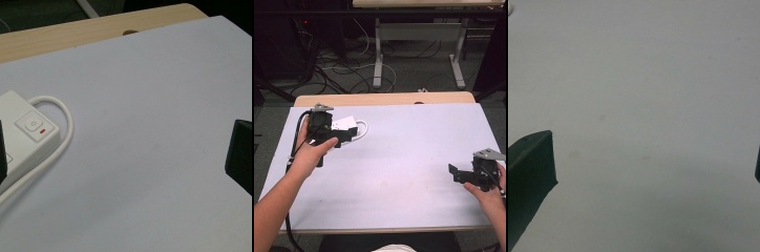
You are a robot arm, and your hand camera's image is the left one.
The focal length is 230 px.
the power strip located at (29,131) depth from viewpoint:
24.1 cm
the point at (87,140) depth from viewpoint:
28.2 cm
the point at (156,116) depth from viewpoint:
32.9 cm
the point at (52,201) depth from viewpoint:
23.1 cm
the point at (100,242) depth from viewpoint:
22.1 cm
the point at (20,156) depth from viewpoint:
22.4 cm
